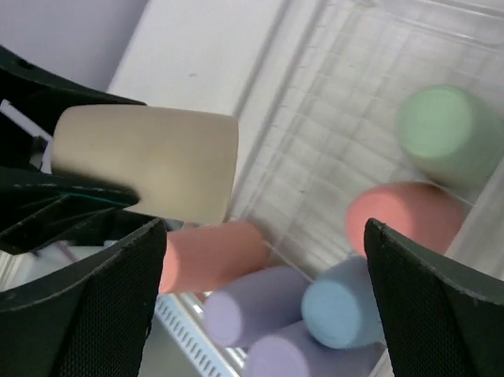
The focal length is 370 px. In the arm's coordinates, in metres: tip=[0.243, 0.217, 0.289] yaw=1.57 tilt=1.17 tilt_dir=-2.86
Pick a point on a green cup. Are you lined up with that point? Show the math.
Green cup: at (449, 133)
Spot straight below the gripper: (416, 245)
Error right in the image ≈ 0.058 m
Error up in the image ≈ 0.068 m
Image right, in the arm's axes = (cos(yaw), sin(yaw)) = (cos(1.57), sin(1.57)) = (0.001, 1.000)
Image up, in the arm's axes = (-sin(yaw), cos(yaw)) = (-1.000, 0.001)
Move = error right × image right + error up × image up = 0.058 × (0.001, 1.000) + 0.068 × (-1.000, 0.001) = (-0.068, 0.058) m
New position = tip + move = (0.243, 0.217) + (-0.068, 0.058) = (0.175, 0.275) m
Length of the move = √((-0.068)² + 0.058²) = 0.089 m
Lined up (within 0.02 m)? 0.089 ≥ 0.02, so no
